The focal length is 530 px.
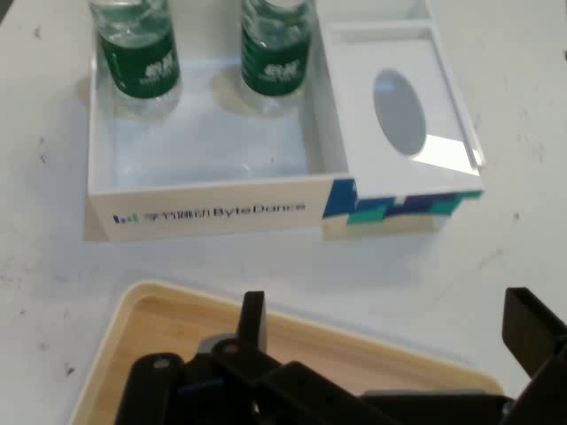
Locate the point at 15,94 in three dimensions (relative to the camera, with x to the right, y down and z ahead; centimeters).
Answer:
(-25.8, -11.3, 52.0)

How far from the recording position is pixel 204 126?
0.515 meters

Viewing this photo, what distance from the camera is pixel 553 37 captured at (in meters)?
0.606

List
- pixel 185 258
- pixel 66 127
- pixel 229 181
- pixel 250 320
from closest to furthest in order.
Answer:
1. pixel 250 320
2. pixel 229 181
3. pixel 185 258
4. pixel 66 127

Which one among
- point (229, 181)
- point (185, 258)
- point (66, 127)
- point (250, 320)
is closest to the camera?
point (250, 320)

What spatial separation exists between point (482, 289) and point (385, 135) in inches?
6.17

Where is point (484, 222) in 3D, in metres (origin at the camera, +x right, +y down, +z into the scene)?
(0.181, 0.010, 0.488)

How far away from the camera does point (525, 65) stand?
22.96 inches

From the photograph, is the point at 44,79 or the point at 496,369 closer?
the point at 496,369

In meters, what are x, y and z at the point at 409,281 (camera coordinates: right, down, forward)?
(0.107, 0.059, 0.456)

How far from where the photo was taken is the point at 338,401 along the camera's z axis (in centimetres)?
10.0

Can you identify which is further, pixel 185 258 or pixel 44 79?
pixel 44 79

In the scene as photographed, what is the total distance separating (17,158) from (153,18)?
7.36 inches

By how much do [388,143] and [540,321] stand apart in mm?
294

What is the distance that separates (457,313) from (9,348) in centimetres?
35.3

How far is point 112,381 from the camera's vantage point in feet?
1.316

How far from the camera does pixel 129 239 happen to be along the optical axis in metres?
0.454

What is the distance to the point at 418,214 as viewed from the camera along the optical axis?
0.454 meters

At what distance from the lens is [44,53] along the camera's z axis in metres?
0.546

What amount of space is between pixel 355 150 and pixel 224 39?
0.663ft

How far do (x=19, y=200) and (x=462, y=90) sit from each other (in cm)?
44.0

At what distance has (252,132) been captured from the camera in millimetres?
515

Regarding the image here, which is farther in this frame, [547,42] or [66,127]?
[547,42]
